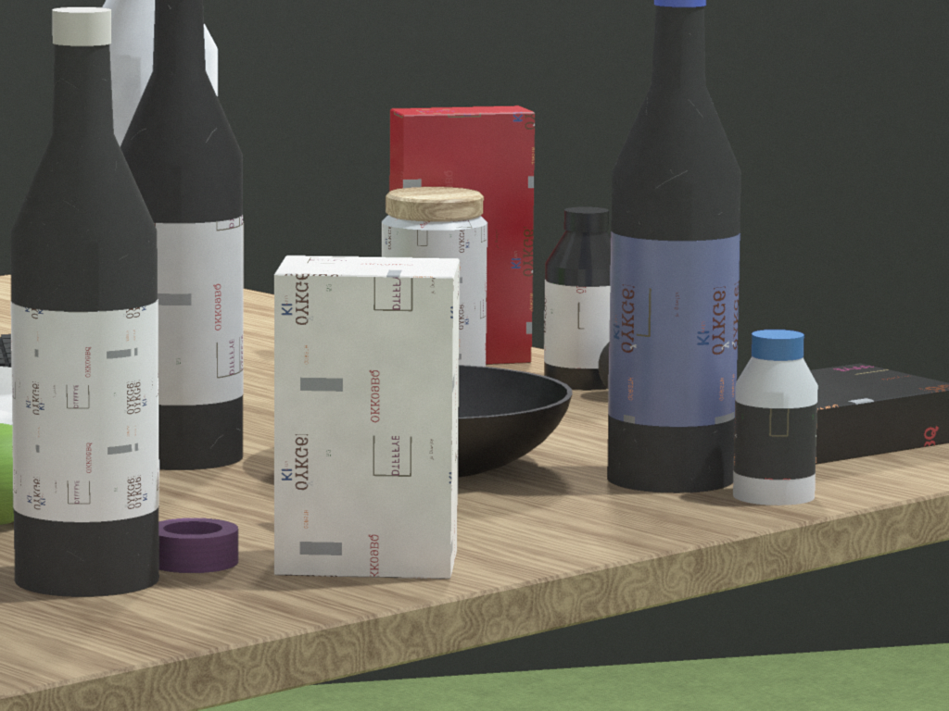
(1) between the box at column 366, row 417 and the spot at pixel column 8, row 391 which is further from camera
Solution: the spot at pixel column 8, row 391
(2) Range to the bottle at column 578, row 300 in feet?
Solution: around 8.1ft
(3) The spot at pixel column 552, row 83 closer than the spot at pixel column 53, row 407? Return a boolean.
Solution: false
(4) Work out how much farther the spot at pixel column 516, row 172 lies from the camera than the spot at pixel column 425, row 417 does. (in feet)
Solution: around 2.0ft
